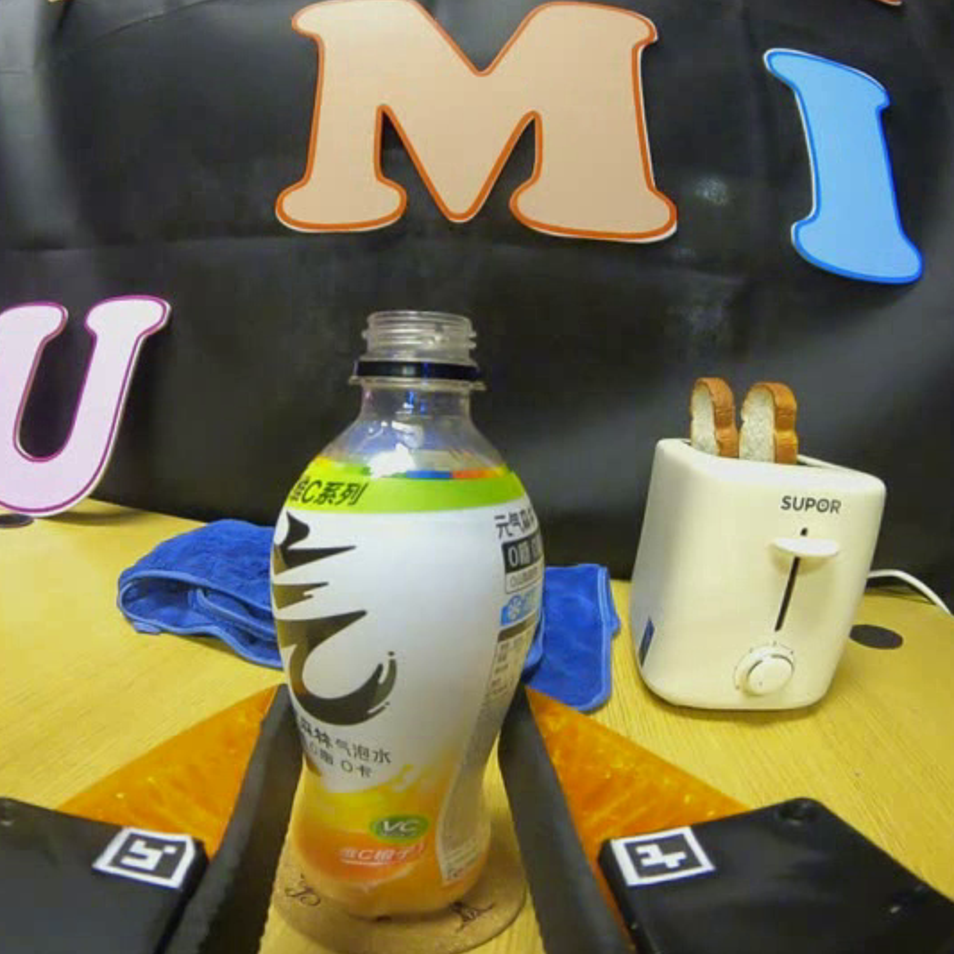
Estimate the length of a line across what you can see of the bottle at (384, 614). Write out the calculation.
True span ≈ 5.7 cm
Edges: (274, 614), (537, 614)
Span in pixels = 537 - 274 = 263 px
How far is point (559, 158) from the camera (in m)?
0.459
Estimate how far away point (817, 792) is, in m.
0.187
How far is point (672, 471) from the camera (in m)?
0.364
